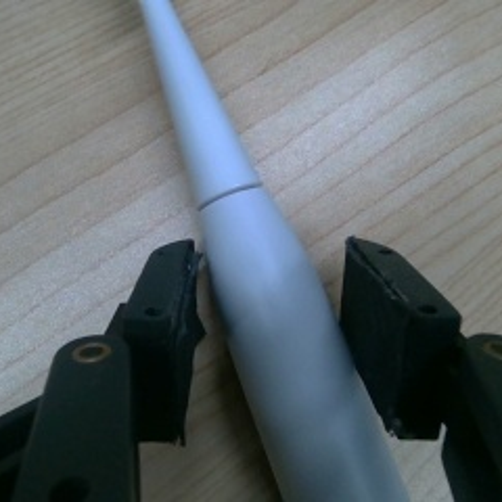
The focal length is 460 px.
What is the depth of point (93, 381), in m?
0.061
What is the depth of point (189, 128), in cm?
9.1
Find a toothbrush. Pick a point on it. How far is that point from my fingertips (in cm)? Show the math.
Where the fingertips would meet: at (262, 281), depth ≈ 11.4 cm
Toothbrush: at (316, 423), depth ≈ 7.9 cm
Ahead = object depth − fingertip depth = 7.9 − 11.4 = -3.5 cm
Right of the fingertips ≈ 0.7 cm
Down from the fingertips ≈ 2.2 cm
Total distance = √(ahead² + right² + down²) = √((-3.5)² + 0.7² + 2.2²) = 4.2 cm
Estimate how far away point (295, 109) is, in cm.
11.8
